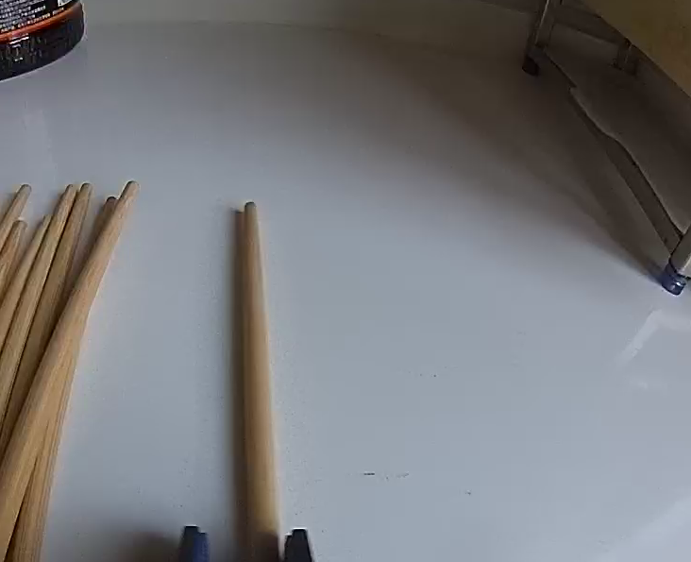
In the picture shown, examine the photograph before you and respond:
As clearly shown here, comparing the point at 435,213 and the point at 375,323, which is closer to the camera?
the point at 375,323

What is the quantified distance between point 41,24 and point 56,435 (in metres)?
0.247

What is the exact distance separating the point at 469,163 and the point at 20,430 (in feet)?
0.693

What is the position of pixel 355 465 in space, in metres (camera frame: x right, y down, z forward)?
(0.003, 0.045, 0.139)

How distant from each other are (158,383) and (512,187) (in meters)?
0.176

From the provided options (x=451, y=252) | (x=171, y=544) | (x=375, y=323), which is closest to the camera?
(x=171, y=544)

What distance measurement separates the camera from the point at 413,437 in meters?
0.148

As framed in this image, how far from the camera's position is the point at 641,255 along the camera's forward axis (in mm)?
238

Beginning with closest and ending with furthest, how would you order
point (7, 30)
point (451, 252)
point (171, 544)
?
point (171, 544) < point (451, 252) < point (7, 30)

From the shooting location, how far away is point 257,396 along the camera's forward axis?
14.6 centimetres

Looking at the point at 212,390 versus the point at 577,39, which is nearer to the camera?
the point at 212,390

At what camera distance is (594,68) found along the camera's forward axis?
350mm

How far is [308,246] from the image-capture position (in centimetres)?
19.4

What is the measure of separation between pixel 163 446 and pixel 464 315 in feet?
0.334

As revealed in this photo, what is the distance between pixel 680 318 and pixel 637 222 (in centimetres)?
6.2

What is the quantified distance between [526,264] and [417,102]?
0.403ft

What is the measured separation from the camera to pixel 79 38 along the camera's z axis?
30.3 centimetres

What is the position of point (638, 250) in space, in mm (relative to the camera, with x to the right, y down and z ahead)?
(132, -20, 240)

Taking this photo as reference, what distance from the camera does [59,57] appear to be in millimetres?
289

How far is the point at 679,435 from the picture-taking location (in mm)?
169

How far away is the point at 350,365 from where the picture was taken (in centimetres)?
16.1

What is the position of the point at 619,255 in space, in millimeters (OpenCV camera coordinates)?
(119, -17, 233)

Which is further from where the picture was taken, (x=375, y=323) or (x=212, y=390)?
(x=375, y=323)
